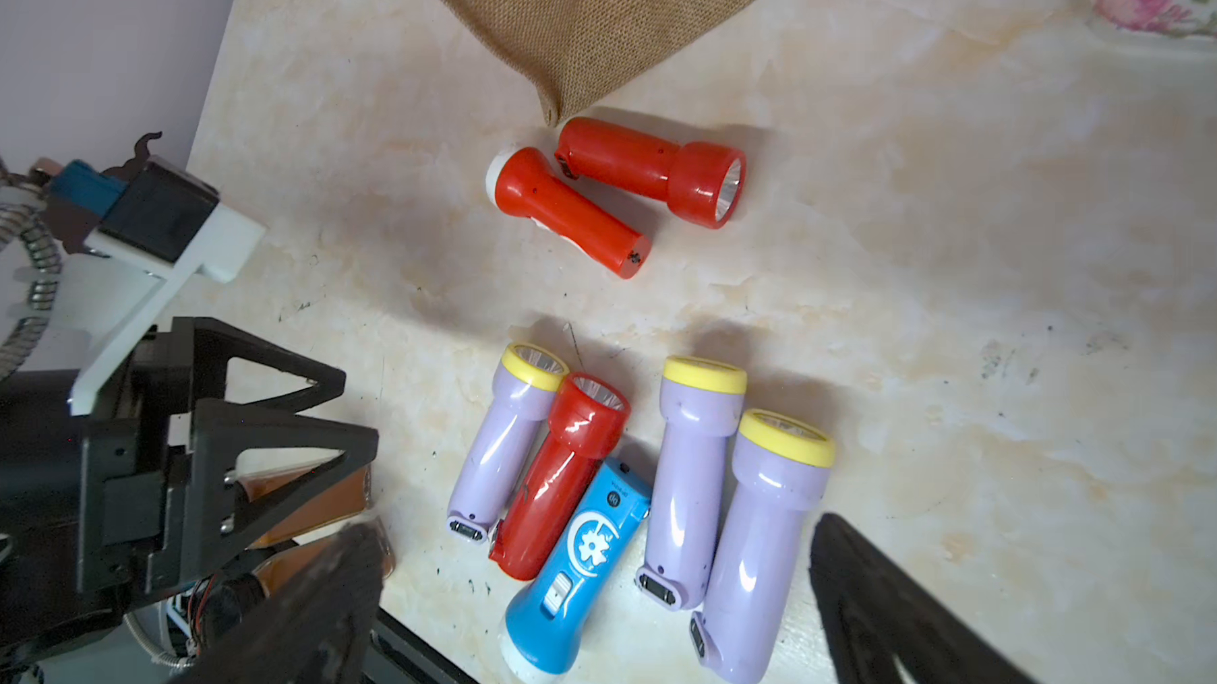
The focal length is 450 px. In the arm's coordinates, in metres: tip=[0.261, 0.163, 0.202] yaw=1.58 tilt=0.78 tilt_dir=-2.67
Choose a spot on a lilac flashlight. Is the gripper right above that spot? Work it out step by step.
Lilac flashlight: at (532, 370)
Where the gripper would land: (722, 458)
Error right in the picture ~ -0.111 m
Error up in the picture ~ 0.044 m
Picture right, in the arm's axes = (cos(yaw), sin(yaw)) = (cos(1.58), sin(1.58)) = (-0.009, 1.000)
Picture up, in the arm's axes = (-sin(yaw), cos(yaw)) = (-1.000, -0.009)
Move = error right * picture right + error up * picture up = -0.111 * (-0.009, 1.000) + 0.044 * (-1.000, -0.009) = (-0.043, -0.111) m
New position = tip + move = (0.261, 0.163) + (-0.043, -0.111) = (0.218, 0.052) m
Length of the move = sqrt((-0.043)**2 + (-0.111)**2) = 0.119 m
Lined up (within 0.02 m)? 0.119 >= 0.02, so no
